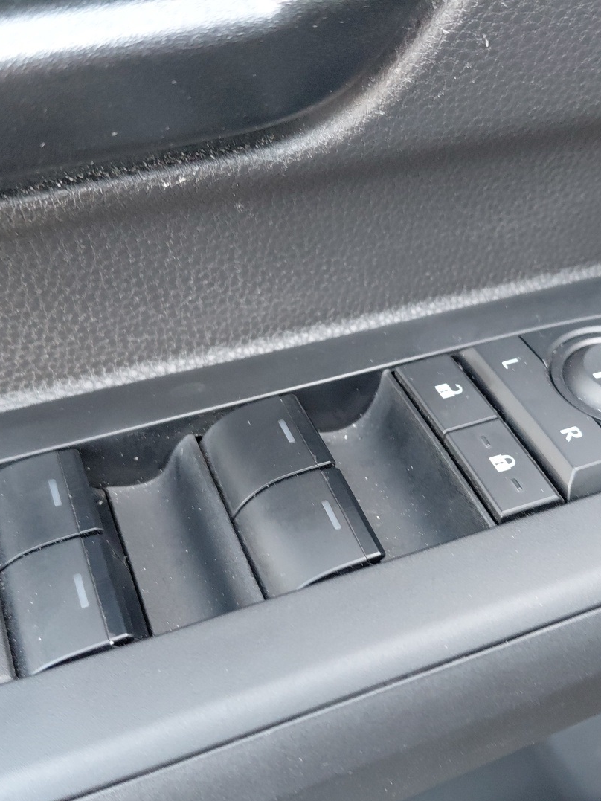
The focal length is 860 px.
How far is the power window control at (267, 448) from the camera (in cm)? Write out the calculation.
Edge pixels: (213, 474), (311, 422)
Real size ~ 2.5 cm
Apparent size = sqrt((311 - 213)**2 + (474 - 422)**2) = 111 px
Distance = focal length * real size / apparent size = 860 * 2.5 / 111 = 19.4 cm
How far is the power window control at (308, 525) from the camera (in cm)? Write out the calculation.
Edge pixels: (246, 550), (356, 505)
Real size ~ 2.4 cm
Apparent size = sqrt((356 - 246)**2 + (550 - 505)**2) = 119 px
Distance = focal length * real size / apparent size = 860 * 2.4 / 119 = 17.3 cm
